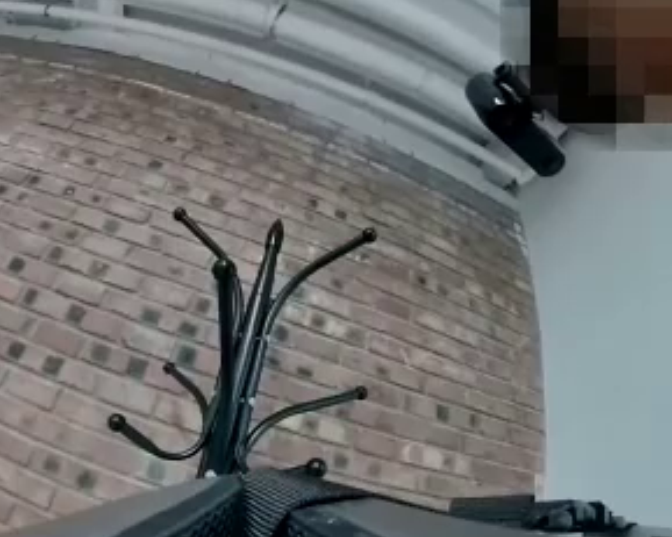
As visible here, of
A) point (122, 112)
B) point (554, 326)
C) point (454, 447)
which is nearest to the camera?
point (454, 447)

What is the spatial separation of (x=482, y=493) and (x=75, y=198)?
1.257 m

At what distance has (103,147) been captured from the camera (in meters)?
0.808

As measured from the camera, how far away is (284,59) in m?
1.083

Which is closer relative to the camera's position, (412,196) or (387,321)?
(387,321)

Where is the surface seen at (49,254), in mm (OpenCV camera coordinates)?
(-620, -46, 608)

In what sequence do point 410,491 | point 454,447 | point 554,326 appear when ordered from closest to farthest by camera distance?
point 410,491 < point 454,447 < point 554,326

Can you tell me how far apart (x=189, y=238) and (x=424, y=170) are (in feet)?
3.035

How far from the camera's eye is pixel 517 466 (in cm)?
87.5

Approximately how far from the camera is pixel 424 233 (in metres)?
1.146

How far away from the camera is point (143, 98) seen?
0.964 m

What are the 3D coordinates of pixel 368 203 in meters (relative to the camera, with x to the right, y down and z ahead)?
(0.102, -0.200, 1.105)

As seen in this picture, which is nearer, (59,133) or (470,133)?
(59,133)

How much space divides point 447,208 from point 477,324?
1.433 feet

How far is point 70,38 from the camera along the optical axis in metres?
0.996

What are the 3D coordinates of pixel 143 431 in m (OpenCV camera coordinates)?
(-0.346, 0.303, 0.536)

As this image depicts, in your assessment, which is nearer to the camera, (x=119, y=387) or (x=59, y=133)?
(x=119, y=387)

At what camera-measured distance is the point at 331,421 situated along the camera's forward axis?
0.712 m

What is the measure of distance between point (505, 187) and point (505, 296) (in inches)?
24.32

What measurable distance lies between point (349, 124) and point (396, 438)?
41.95 inches

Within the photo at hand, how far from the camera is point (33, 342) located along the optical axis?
1.672 feet

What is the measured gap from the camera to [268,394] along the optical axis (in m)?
0.682

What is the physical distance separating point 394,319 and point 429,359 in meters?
0.137
